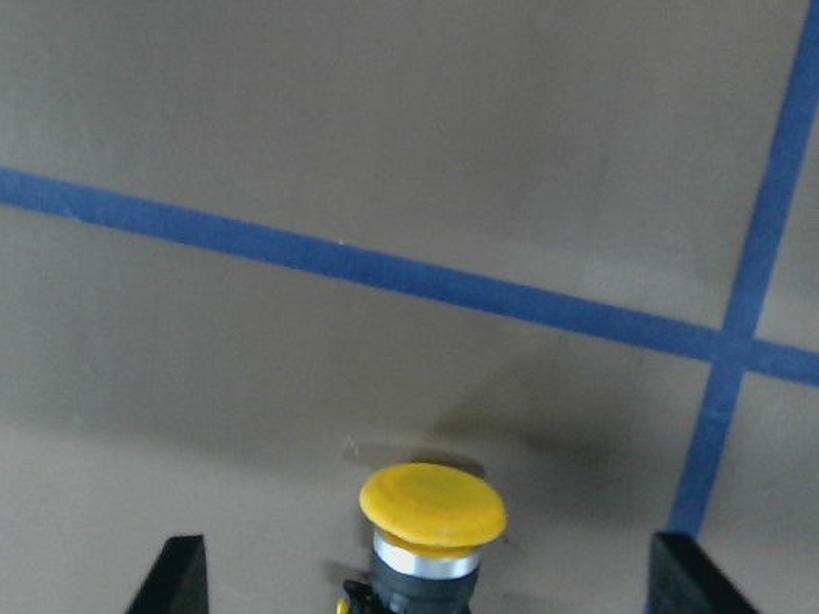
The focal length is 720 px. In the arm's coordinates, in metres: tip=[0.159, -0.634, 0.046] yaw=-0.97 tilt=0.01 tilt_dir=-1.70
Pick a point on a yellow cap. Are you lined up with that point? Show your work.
Yellow cap: pixel (425, 504)
Going straight down, the gripper lands at: (424, 506)
Offset right in the picture ≈ 0.001 m
Offset up in the picture ≈ -0.001 m
Picture right, in the arm's axes = (cos(yaw), sin(yaw)) = (cos(-0.97), sin(-0.97)) = (0.565, -0.825)
Picture up, in the arm's axes = (-sin(yaw), cos(yaw)) = (0.825, 0.565)
Move = offset right × picture right + offset up × picture up = 0.001 × (0.565, -0.825) + (-0.001) × (0.825, 0.565) = (0.000, -0.001) m
Goal = tip + move = (0.159, -0.634) + (0.000, -0.001) = (0.159, -0.635) m
Distance to move = √(0.000² + (-0.001)²) = 0.001 m
Lined up (within 0.02 m)? 0.001 < 0.02, so yes
